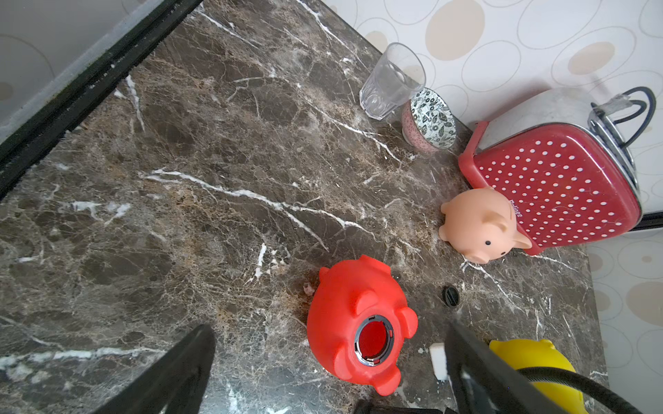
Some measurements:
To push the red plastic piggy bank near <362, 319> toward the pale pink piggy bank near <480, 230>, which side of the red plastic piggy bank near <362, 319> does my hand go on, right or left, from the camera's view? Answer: left
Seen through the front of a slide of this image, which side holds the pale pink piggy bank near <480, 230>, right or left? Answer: right
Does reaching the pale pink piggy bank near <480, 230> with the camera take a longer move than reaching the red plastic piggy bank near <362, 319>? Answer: yes
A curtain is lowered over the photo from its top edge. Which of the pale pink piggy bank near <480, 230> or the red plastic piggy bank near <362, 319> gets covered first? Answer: the pale pink piggy bank
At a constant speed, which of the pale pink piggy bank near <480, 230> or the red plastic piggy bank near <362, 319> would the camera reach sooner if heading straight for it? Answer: the red plastic piggy bank
